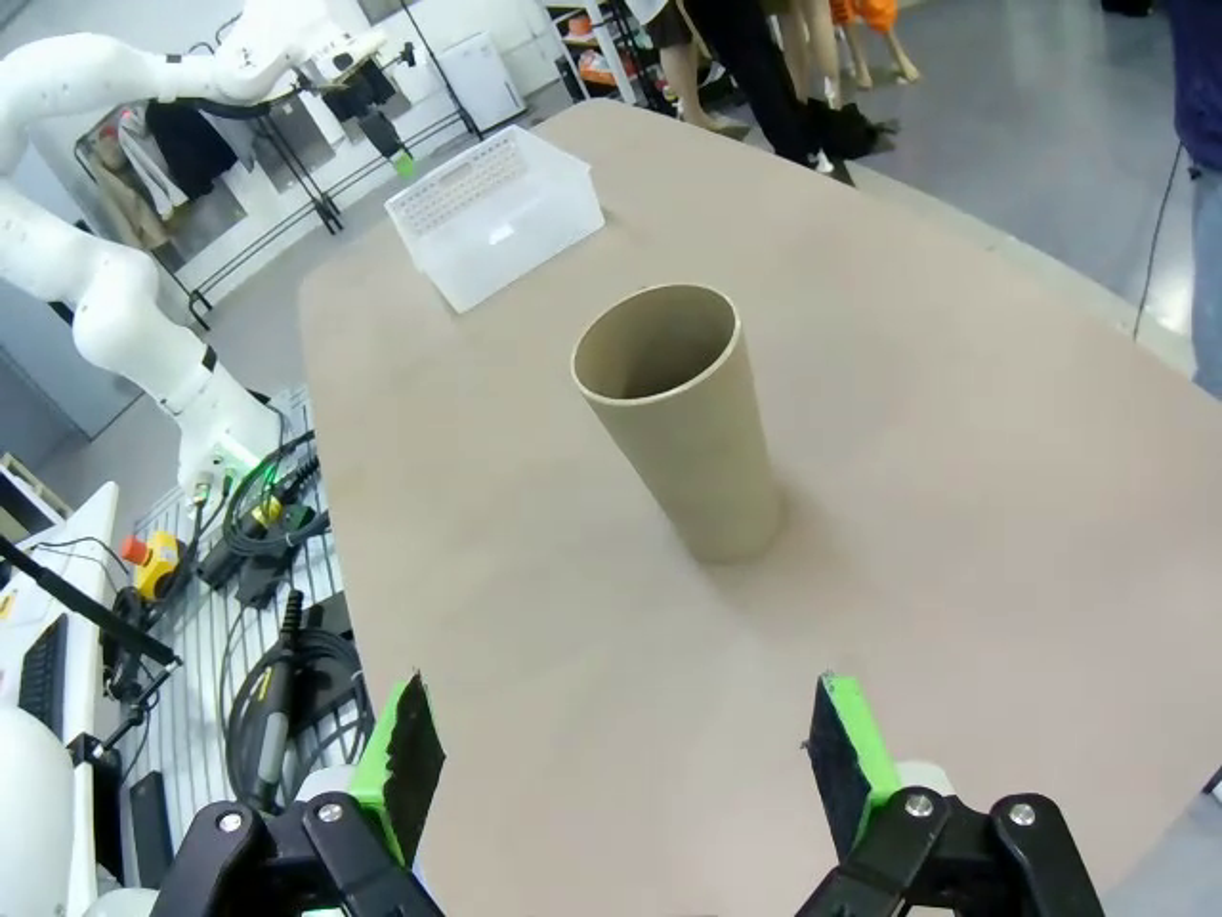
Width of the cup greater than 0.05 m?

Yes

